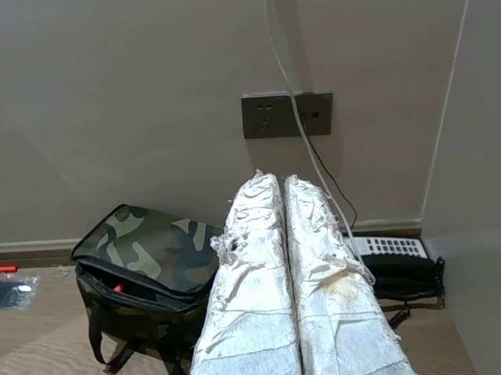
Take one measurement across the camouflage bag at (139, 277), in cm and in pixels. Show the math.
Actual span ≈ 33.0 cm
Endpoints: (116, 371), (157, 210)
Apparent span = √((157 − 116)² + (371 − 210)²) = 166 px
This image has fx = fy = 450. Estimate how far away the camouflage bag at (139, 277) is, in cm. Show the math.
Distance = focal length × actual span ÷ apparent span = 450 × 33.0 ÷ 166 = 89.5 cm
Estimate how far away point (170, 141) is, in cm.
91.0
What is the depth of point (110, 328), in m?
0.906
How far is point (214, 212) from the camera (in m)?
1.026
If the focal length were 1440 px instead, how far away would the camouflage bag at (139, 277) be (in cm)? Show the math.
Distance = focal length × actual span ÷ apparent span = 1440 × 33.0 ÷ 166 = 286.3 cm
